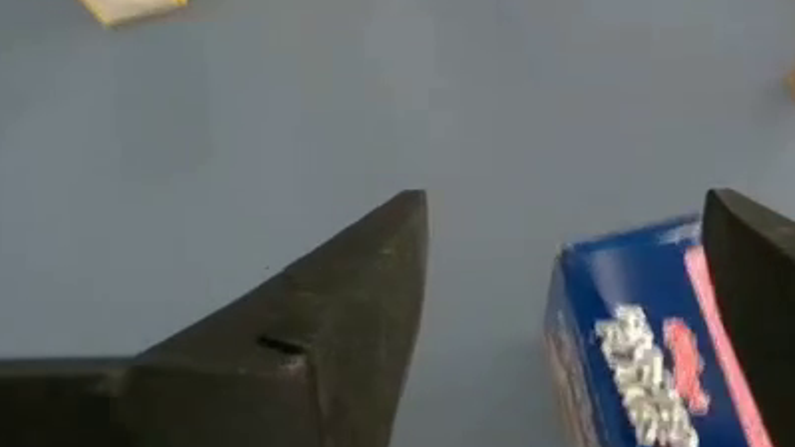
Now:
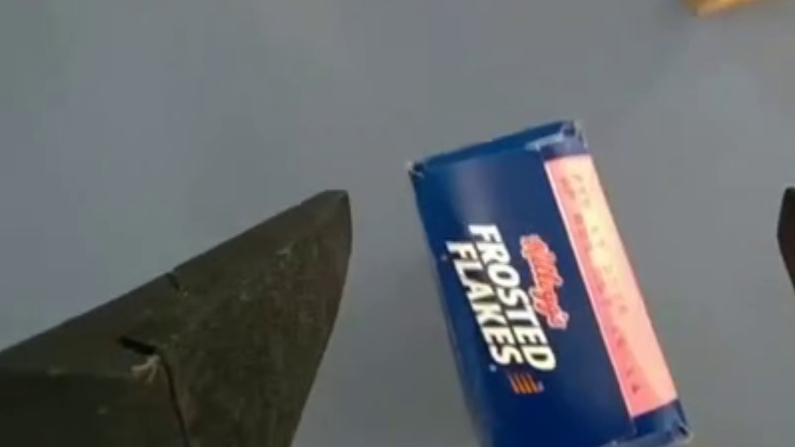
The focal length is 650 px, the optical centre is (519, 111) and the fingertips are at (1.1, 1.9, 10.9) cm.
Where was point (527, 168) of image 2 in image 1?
[668, 259]
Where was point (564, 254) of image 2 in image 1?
[705, 341]
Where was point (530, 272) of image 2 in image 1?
[673, 357]
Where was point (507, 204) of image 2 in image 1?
[650, 291]
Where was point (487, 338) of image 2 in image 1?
[631, 420]
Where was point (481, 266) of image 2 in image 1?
[626, 349]
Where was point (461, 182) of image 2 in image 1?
[607, 268]
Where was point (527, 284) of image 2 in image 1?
[670, 368]
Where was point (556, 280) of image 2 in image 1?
[698, 366]
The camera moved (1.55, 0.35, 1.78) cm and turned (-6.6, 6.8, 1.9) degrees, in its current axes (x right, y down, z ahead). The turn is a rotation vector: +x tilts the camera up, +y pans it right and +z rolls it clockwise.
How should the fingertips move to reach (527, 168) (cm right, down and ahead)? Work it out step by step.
Match in image 1: (668, 259)
Lens distortion: small
With the camera's turn undone = (668, 259) rotated by (6.6, -6.8, -1.9) degrees = (590, 176)
Disparity in x = 590 − 527 = 63 px
Pixels from centre = 590 − 519 = 71 px
Depth = (focal length × move right − pixels from centre × move ahead) ÷ disparity = (650 × 1.55 − 71 × 1.78) ÷ 63 = (1007.5 − 126.38) ÷ 63 = 881.12 ÷ 63 = 14.0 cm
Right of the camera = (x − centre x) × depth ÷ focal length = (527 − 519) × 14.0 ÷ 650 = 0.2 cm
Down from the camera = (y − centre y) × depth ÷ focal length = (168 − 111) × 14.0 ÷ 650 = 1.2 cm
Offset = (right, down, depth) − fingertips = (0.2, 1.2, 14.0) − (1.1, 1.9, 10.9) = (-0.9, -0.7, 3.1) cm
Is that point where the fingertips would close? no
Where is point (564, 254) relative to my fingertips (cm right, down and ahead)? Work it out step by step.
Match in image 1: (705, 341)
Lens distortion: small
With the camera's turn undone = (705, 341) rotated by (6.6, -6.8, -1.9) degrees = (625, 250)
Disparity in x = 625 − 564 = 61 px
Pixels from centre = 625 − 519 = 106 px
Depth = (focal length × move right − pixels from centre × move ahead) ÷ disparity = (650 × 1.55 − 106 × 1.78) ÷ 61 = (1007.5 − 188.68) ÷ 61 = 818.82 ÷ 61 = 13.4 cm
Right of the camera = (x − centre x) × depth ÷ focal length = (564 − 519) × 13.4 ÷ 650 = 0.9 cm
Down from the camera = (y − centre y) × depth ÷ focal length = (254 − 111) × 13.4 ÷ 650 = 2.9 cm
Offset = (right, down, depth) − fingertips = (0.9, 2.9, 13.4) − (1.1, 1.9, 10.9) = (-0.2, 1.0, 2.5) cm
Is that point where the fingertips would close? no
